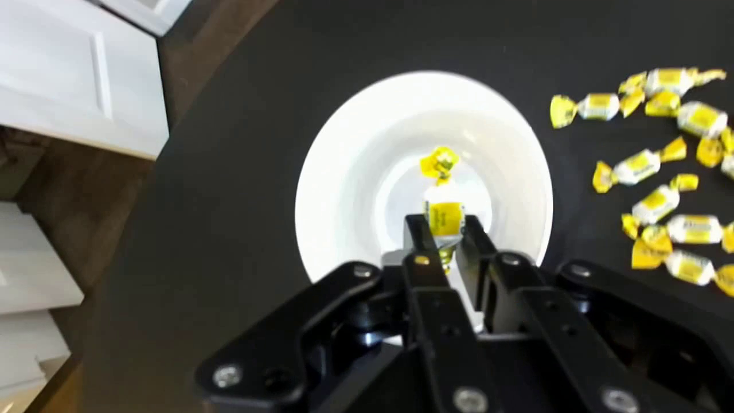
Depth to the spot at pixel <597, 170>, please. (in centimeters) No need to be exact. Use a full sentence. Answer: From where the picture was taken, the spot at pixel <597, 170> is about 29 centimeters away.
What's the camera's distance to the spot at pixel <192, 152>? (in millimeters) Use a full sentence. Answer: In this image, the depth of the spot at pixel <192, 152> is roughly 427 millimeters.
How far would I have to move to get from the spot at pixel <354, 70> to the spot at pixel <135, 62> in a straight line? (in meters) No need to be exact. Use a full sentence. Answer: Going straight from the spot at pixel <354, 70> to the spot at pixel <135, 62> covers 1.38 meters.
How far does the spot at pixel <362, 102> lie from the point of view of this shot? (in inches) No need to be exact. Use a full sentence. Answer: The distance between the lens and the spot at pixel <362, 102> is 11 inches.
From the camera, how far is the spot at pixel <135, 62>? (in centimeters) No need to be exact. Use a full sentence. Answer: The spot at pixel <135, 62> is at a depth of 144 centimeters.
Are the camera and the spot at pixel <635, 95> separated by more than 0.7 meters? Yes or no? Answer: no
